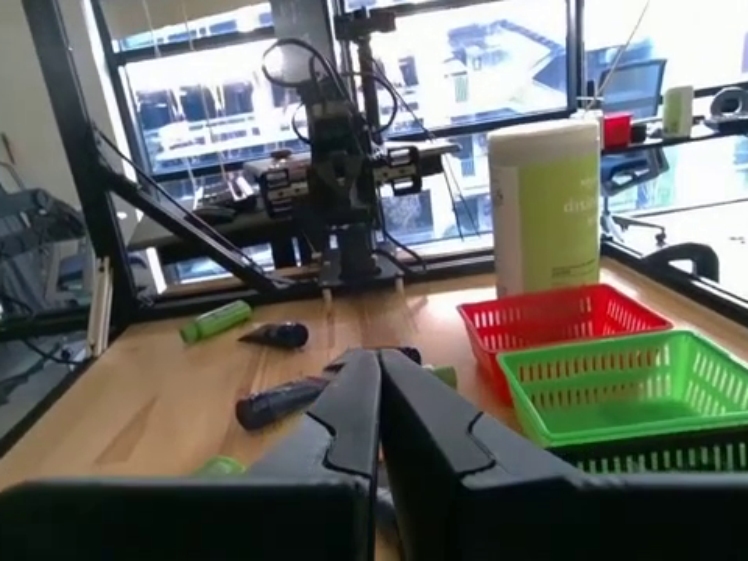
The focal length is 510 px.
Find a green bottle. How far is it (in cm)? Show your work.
Location: (223, 318)
Opposite edges: (181, 337), (248, 306)
Size in the image = √((248 − 181)² + (337 − 306)²) = 74 px
Physical size ≈ 9.8 cm
Depth = focal length × physical size / size in the image = 510 × 9.8 / 74 = 67.5 cm
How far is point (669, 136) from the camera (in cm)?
216.1
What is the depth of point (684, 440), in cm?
28.0
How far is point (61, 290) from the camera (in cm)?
249.6
